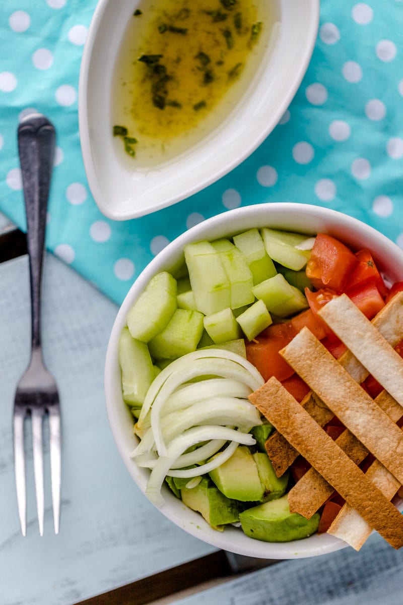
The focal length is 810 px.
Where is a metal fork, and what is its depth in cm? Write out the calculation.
Position in the image: (37, 373)
Edges: (37, 113), (40, 533)
Size in the image = √((40 - 37)² + (533 - 113)²) = 420 px
Actual size ≈ 18.6 cm
Distance from the camera = focal length · actual size / size in the image = 810 · 18.6 / 420 = 35.9 cm
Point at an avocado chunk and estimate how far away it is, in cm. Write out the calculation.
Position in the image: (277, 522)
Edges: (239, 519), (318, 525)
Size in the image = √((318 - 239)² + (525 - 519)²) = 79 px
Actual size ≈ 3.1 cm
Distance from the camera = focal length · actual size / size in the image = 810 · 3.1 / 79 = 31.8 cm
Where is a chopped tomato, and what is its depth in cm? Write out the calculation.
Position in the image: (330, 263)
Edges: (328, 235), (332, 289)
Size in the image = √((332 - 328)² + (289 - 235)²) = 54 px
Actual size ≈ 2.1 cm
Distance from the camera = focal length · actual size / size in the image = 810 · 2.1 / 54 = 31.5 cm
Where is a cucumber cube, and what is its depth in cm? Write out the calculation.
Position in the image: (134, 368)
Edges: (127, 327), (138, 406)
Size in the image = √((138 - 127)² + (406 - 327)²) = 80 px
Actual size ≈ 3.1 cm
Distance from the camera = focal length · actual size / size in the image = 810 · 3.1 / 80 = 31.4 cm
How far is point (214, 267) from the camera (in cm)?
31.3
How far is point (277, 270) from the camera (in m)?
0.33
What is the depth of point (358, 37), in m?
0.36
